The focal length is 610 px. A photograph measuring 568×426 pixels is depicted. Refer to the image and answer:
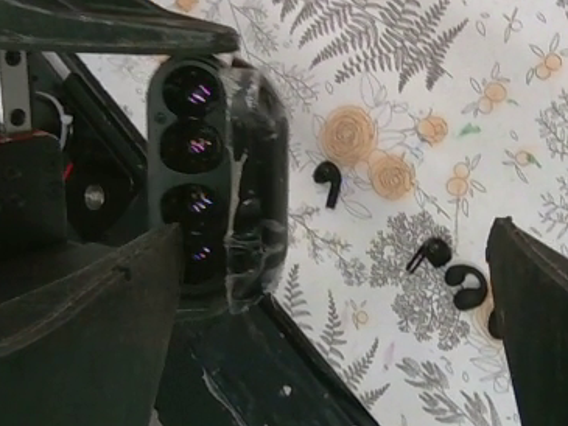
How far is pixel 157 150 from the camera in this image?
161 millimetres

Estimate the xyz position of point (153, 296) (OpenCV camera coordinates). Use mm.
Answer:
(-26, 17, 130)

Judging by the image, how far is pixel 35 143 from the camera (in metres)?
0.209

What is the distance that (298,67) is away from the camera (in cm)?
41.6

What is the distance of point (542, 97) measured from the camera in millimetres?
338

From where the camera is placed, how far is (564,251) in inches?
13.06

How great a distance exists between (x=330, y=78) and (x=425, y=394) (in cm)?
20.9

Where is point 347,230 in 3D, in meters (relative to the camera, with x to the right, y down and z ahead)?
(0.042, 0.011, 0.396)

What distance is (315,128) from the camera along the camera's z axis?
1.342ft

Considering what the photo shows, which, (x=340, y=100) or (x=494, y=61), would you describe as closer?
(x=494, y=61)

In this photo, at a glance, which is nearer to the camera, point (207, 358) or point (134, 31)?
point (134, 31)

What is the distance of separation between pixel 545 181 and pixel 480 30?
3.92 inches

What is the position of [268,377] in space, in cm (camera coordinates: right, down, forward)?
(-1.0, 11.0, 42.6)

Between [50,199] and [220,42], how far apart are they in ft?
0.328

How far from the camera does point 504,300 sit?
0.433ft

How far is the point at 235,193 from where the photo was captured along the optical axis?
15.7 centimetres

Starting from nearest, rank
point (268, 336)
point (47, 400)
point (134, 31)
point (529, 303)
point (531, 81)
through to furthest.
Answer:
point (47, 400), point (529, 303), point (134, 31), point (531, 81), point (268, 336)

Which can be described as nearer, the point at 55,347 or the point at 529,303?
the point at 55,347

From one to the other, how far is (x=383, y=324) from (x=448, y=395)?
0.056 meters

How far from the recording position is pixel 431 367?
14.50 inches

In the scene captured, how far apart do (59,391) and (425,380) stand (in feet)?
1.026

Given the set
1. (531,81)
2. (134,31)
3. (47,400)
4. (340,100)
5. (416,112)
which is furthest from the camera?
(340,100)

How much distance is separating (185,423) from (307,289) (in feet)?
0.452
